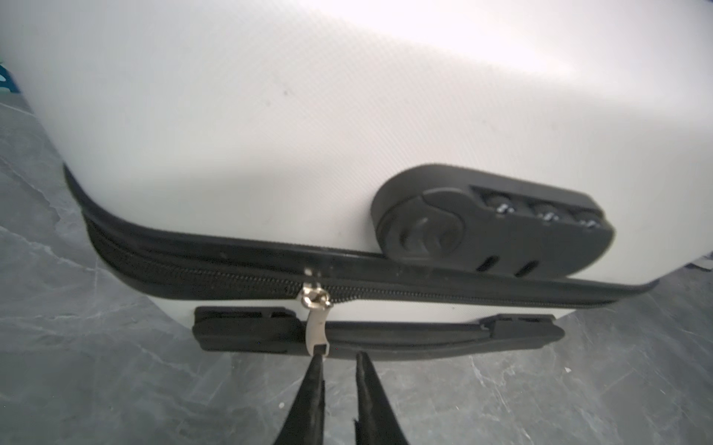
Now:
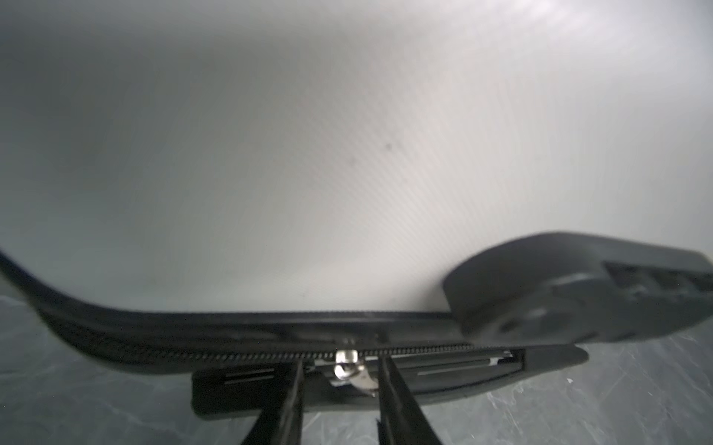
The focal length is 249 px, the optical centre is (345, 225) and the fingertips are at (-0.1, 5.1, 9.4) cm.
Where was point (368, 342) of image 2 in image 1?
[328, 275]
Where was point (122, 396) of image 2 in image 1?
[149, 340]
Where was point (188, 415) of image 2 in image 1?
[198, 357]
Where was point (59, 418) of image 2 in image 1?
[101, 351]
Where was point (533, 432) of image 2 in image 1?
[522, 412]
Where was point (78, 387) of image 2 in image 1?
[117, 330]
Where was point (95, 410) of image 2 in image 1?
[128, 348]
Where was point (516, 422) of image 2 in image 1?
[504, 400]
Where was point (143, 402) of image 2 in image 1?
[164, 346]
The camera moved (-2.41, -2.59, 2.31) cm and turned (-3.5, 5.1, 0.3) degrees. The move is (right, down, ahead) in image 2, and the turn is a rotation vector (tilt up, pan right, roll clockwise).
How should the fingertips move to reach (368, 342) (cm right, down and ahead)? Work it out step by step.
Same point in image 1: (328, 275)
Lens distortion: small
Corrected for the turn = (328, 275) rotated by (3.5, -5.1, -0.3) degrees = (306, 260)
Shift in y = 260 − 342 = -82 px
Pixels from centre = 260 − 225 = 35 px
Depth = (focal length × move down − pixels from centre × move ahead) / shift = (249 × (-2.59) − 35 × 2.31) / (-82) = (-644.91 − 80.85) / (-82) = -725.76 / (-82) = 8.9 cm
Right of the camera ≈ 0.8 cm
Down from the camera ≈ 3.9 cm
Offset = (right, down, depth) − fingertips = (0.8, 3.9, 8.9) − (-0.1, 5.1, 9.4) = (0.9, -1.2, -0.5) cm
Between the fingers? maybe
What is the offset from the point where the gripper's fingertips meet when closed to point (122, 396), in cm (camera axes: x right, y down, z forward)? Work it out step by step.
Same point in image 1: (149, 340)
Lens distortion: small
Corrected for the turn = (149, 340) rotated by (3.5, -5.1, -0.3) degrees = (117, 331)
Shift in y = 331 − 396 = -65 px
Pixels from centre = 331 − 225 = 106 px
Depth = (focal length × move down − pixels from centre × move ahead) / shift = (249 × (-2.59) − 106 × 2.31) / (-65) = (-644.91 − 244.86) / (-65) = -889.77 / (-65) = 13.7 cm
Right of the camera ≈ -12.3 cm
Down from the camera ≈ 8.8 cm
Offset = (right, down, depth) − fingertips = (-12.3, 8.8, 13.7) − (-0.1, 5.1, 9.4) = (-12.2, 3.7, 4.3) cm
Between the fingers? no
